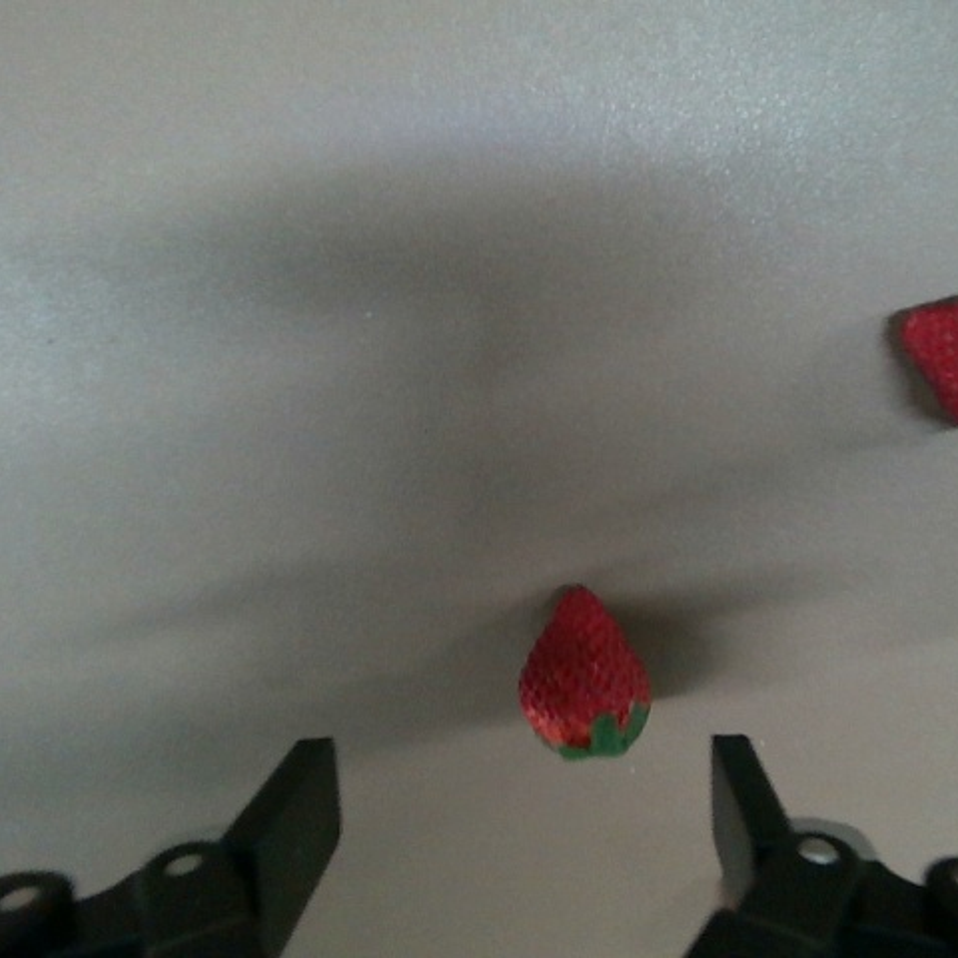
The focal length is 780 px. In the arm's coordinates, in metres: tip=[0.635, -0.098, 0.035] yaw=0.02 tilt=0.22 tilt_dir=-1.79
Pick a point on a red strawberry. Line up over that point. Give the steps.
Red strawberry: at (581, 687)
Going straight down, the gripper lands at: (532, 714)
Offset right in the image: about 0.011 m
Offset up in the image: about 0.008 m
Image right, in the arm's axes = (cos(yaw), sin(yaw)) = (cos(0.02), sin(0.02)) = (1.000, 0.020)
Image up, in the arm's axes = (-sin(yaw), cos(yaw)) = (-0.020, 1.000)
Move = offset right * image right + offset up * image up = 0.011 * (1.000, 0.020) + 0.008 * (-0.020, 1.000) = (0.011, 0.008) m
Target = tip + move = (0.635, -0.098) + (0.011, 0.008) = (0.646, -0.090) m
Length of the move = sqrt(0.011^2 + 0.008^2) = 0.014 m
Already lined up (within 0.02 m)? 0.014 < 0.02, so yes
